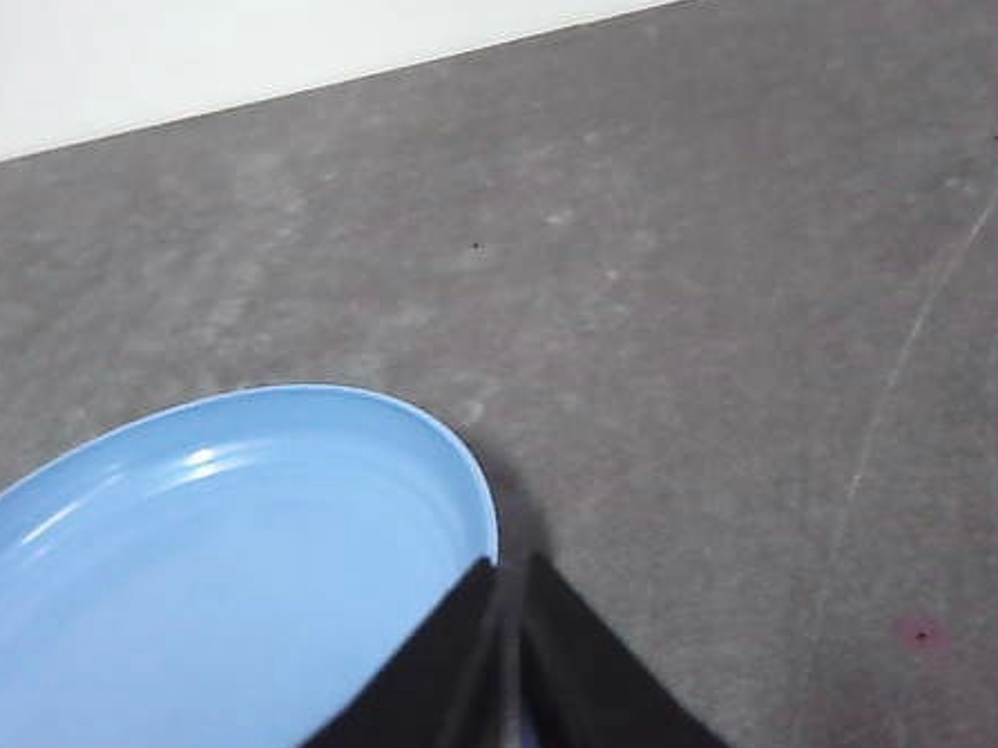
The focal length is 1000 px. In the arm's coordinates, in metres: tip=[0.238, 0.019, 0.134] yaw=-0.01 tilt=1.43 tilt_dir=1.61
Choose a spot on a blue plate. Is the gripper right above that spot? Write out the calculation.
Blue plate: pixel (157, 612)
Going straight down, the gripper lands: below the image
Gap right in the image ≈ -0.145 m
Gap up in the image ≈ 0.138 m
Image right, in the arm's axes = (cos(yaw), sin(yaw)) = (cos(-0.01), sin(-0.01)) = (1.000, -0.010)
Image up, in the arm's axes = (-sin(yaw), cos(yaw)) = (0.010, 1.000)
Move = gap right × image right + gap up × image up = -0.145 × (1.000, -0.010) + 0.138 × (0.010, 1.000) = (-0.144, 0.139) m
Target = tip + move = (0.238, 0.019) + (-0.144, 0.139) = (0.094, 0.158) m
Length of the move = √((-0.144)² + 0.139²) = 0.200 m
Lined up (within 0.02 m)? 0.200 ≥ 0.02, so no
